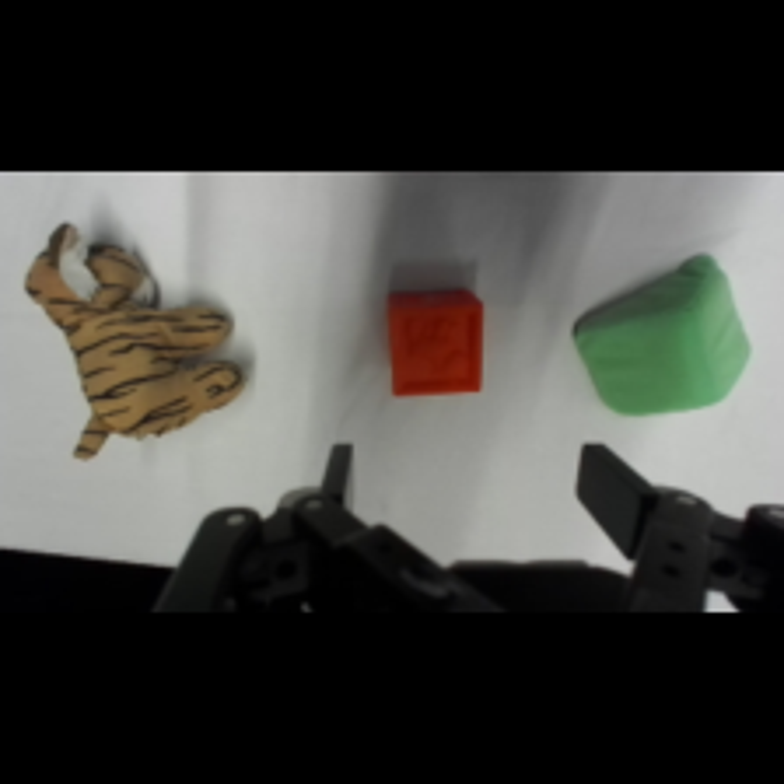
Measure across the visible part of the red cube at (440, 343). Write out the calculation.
True size ≈ 5.6 cm
Opposite edges: (390, 343), (481, 343)
Apparent size = 481 − 390 = 91 px
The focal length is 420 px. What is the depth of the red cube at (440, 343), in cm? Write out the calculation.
Depth = focal length × true size / apparent size = 420 × 5.6 / 91 = 25.8 cm
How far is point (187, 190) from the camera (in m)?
0.28
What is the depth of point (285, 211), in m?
0.28
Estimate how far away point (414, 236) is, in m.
0.28
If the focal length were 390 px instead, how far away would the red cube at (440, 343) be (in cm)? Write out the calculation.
Depth = focal length × true size / apparent size = 390 × 5.6 / 91 = 24.0 cm
